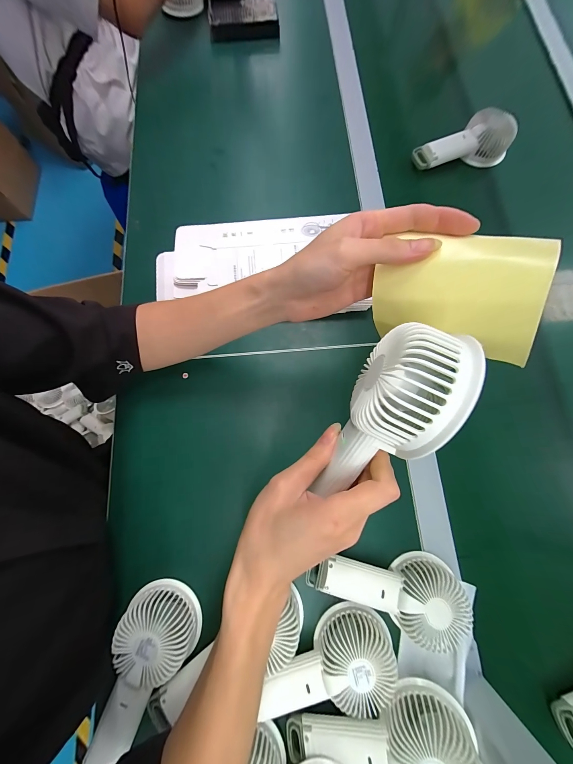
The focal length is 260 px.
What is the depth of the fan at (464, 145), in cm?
43.8
